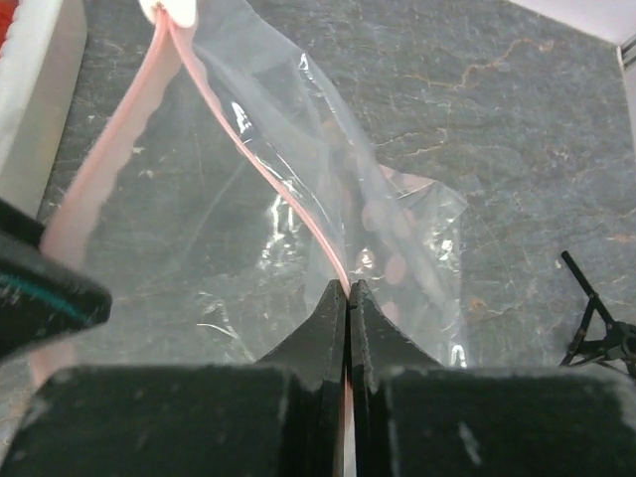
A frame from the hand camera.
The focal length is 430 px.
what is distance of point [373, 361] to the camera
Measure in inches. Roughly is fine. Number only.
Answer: 3
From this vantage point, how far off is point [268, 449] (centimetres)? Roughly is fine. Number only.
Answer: 3
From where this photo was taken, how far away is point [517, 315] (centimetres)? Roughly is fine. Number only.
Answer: 43
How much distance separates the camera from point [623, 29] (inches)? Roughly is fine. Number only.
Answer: 24
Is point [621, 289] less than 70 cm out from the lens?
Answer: yes
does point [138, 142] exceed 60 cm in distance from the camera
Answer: no
